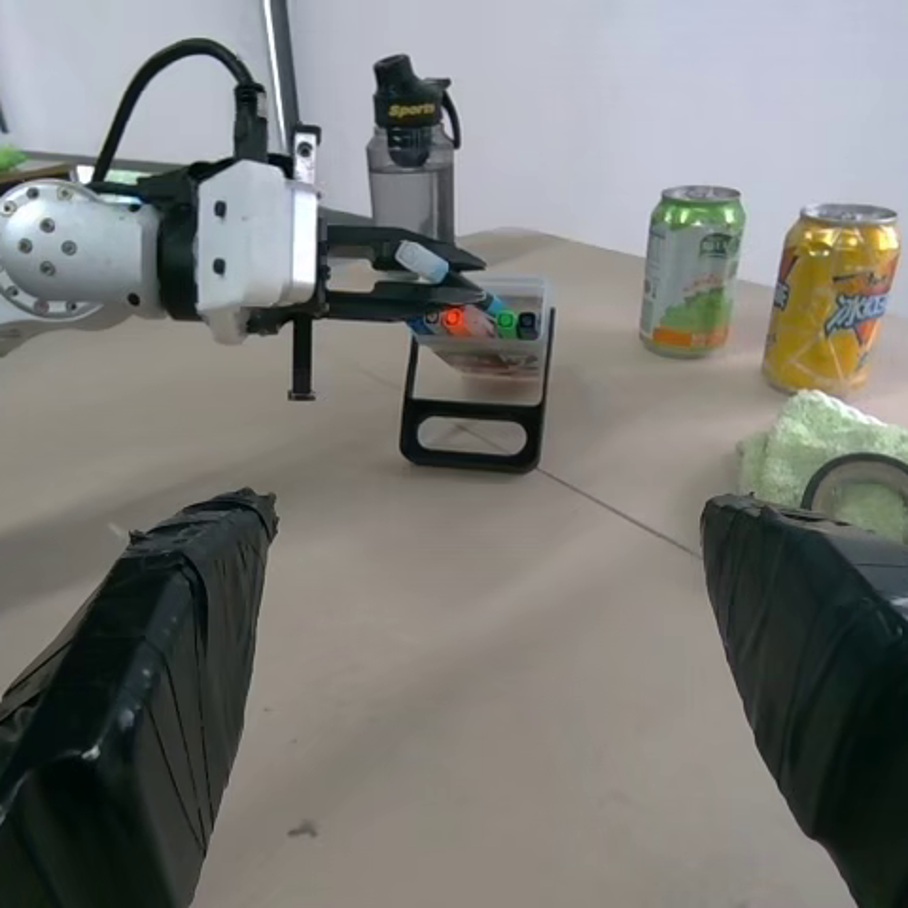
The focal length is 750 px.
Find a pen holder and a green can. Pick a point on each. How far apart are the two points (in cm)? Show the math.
Pen holder: at (475, 369), depth ≈ 43.1 cm
Green can: at (697, 222), depth ≈ 48.0 cm
Difference across the image ≈ 17.9 cm
Depth difference = 48.0 - 43.1 = 4.9 cm
Total distance = √(difference across the image² + depth difference²) = √(17.9² + 4.9²) = 18.6 cm
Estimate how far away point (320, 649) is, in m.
0.291
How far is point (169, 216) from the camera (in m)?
0.304
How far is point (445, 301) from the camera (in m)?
0.335
